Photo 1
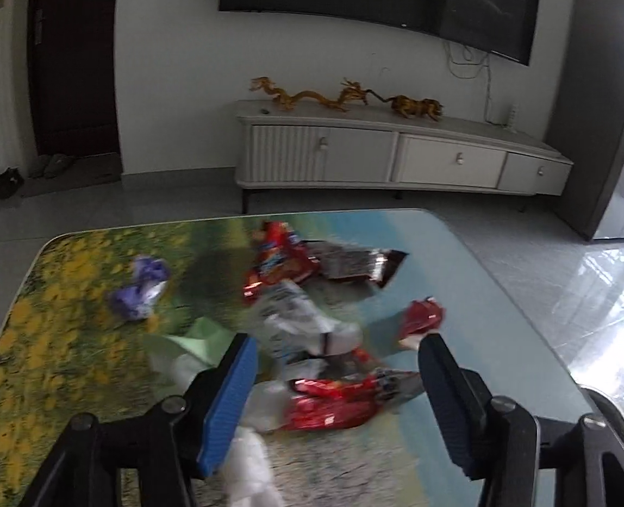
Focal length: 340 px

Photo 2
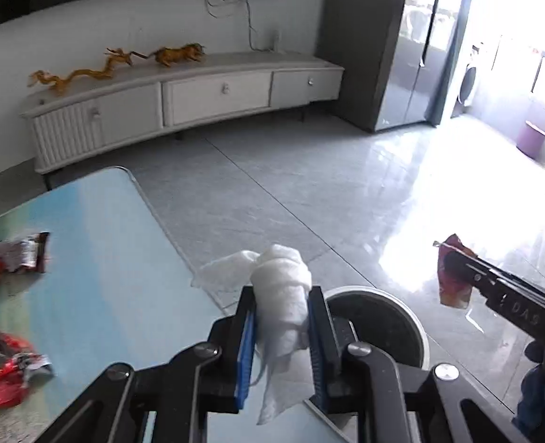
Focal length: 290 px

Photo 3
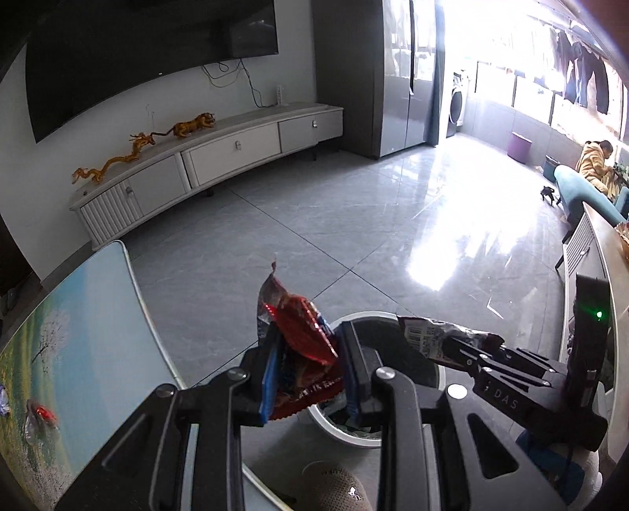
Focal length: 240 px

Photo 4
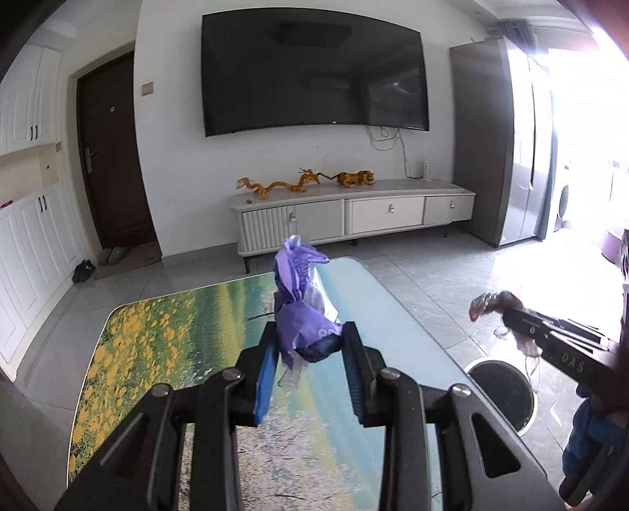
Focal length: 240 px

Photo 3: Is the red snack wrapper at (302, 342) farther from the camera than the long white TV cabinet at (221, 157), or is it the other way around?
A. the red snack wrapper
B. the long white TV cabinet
B
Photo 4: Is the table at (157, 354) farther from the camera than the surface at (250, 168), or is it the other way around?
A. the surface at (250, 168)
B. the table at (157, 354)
A
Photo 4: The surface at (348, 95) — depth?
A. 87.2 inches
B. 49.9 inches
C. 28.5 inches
B
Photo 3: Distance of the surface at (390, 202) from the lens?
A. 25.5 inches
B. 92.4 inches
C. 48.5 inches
C
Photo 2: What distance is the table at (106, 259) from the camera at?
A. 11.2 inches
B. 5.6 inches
A
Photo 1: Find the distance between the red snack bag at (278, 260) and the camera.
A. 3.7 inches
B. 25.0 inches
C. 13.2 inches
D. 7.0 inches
C
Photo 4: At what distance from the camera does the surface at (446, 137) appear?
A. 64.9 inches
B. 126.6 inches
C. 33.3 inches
A
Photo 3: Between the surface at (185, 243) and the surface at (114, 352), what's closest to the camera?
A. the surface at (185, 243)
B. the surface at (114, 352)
B
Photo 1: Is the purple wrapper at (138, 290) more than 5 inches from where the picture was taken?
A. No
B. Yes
B
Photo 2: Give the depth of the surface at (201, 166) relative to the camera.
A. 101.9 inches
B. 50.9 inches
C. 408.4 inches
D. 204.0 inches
B
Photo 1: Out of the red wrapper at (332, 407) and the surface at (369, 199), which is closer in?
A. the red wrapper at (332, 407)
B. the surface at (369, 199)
A
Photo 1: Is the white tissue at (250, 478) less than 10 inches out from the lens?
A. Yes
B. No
A
